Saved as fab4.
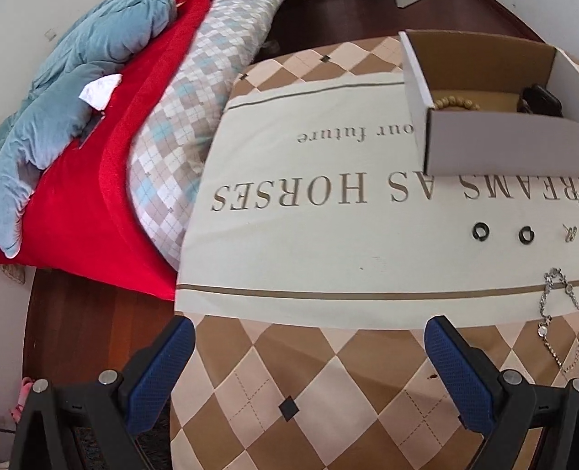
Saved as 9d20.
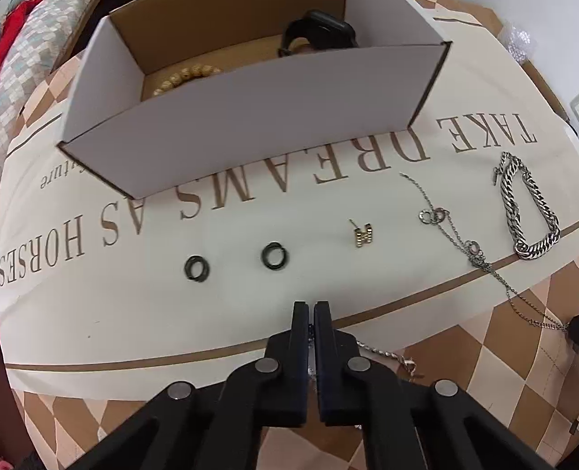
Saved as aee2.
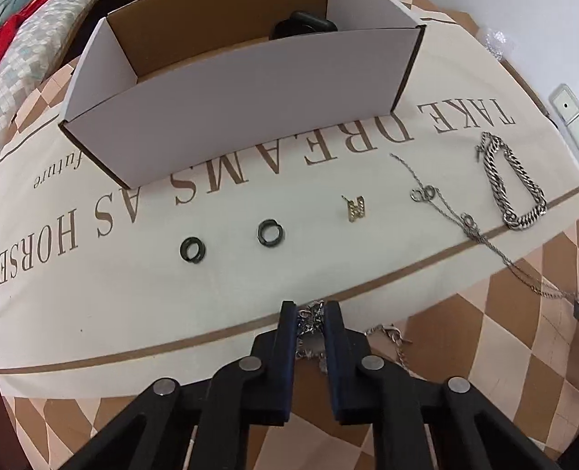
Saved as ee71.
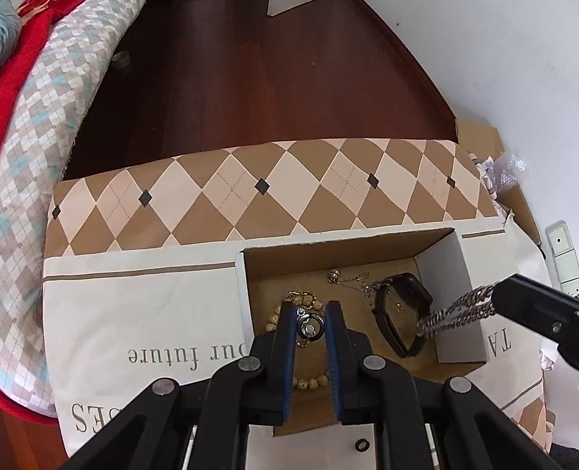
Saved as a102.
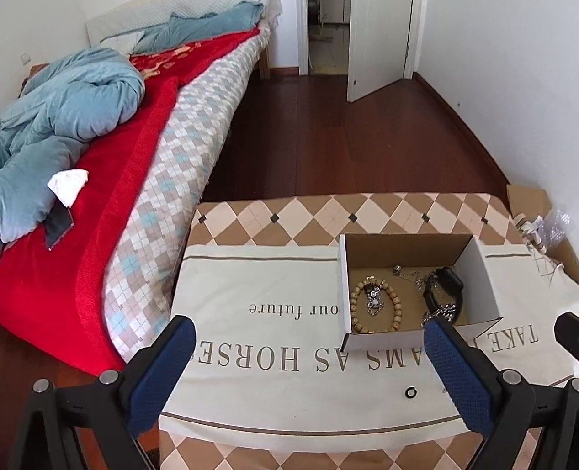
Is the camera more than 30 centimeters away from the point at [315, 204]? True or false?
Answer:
true
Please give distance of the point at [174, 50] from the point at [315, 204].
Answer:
approximately 149.2 centimeters
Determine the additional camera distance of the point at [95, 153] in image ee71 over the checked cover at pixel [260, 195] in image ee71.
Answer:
approximately 49.2 centimeters
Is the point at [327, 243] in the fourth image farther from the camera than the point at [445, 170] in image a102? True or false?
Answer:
false
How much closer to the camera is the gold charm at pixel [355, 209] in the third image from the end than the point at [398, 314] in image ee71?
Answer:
10.0 centimeters
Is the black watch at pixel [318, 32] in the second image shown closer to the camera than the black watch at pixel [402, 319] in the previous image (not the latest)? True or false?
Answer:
true
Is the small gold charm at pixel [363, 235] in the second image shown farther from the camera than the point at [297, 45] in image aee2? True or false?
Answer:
true
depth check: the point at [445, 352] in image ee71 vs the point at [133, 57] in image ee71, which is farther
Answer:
the point at [133, 57] in image ee71
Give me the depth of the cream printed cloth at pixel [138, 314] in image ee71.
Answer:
approximately 21.5 centimeters
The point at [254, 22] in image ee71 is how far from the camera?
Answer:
approximately 116.1 centimeters
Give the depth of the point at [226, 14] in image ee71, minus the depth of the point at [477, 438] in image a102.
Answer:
97.7 centimeters
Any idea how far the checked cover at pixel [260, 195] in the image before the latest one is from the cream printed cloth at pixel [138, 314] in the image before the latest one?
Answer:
approximately 16.2 centimeters
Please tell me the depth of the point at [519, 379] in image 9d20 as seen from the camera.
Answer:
approximately 11.2 centimeters
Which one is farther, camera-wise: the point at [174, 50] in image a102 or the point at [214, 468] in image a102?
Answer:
the point at [174, 50] in image a102
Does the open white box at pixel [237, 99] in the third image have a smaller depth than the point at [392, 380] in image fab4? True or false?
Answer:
true
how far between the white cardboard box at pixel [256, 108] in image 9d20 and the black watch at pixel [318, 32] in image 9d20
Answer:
approximately 10.0 centimeters
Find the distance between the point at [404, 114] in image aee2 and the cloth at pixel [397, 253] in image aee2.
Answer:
approximately 9.6 centimeters
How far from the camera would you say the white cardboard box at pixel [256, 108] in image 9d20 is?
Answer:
approximately 11.1 centimeters
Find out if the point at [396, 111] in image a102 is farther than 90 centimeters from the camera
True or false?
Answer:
true
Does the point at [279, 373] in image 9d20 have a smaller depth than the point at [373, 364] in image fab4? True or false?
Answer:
true
